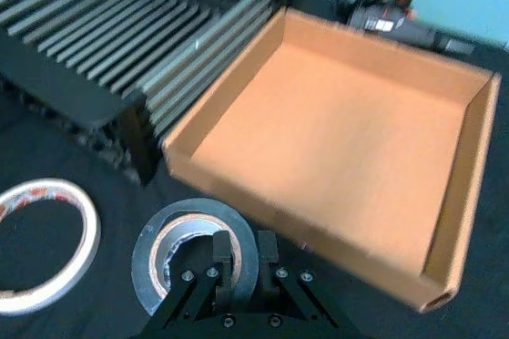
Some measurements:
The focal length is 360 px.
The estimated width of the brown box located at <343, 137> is 204 millimeters.
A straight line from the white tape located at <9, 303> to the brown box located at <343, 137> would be 269 millimeters long.
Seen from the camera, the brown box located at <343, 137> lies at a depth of 308 millimeters.
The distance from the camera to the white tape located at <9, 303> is 218 millimeters.
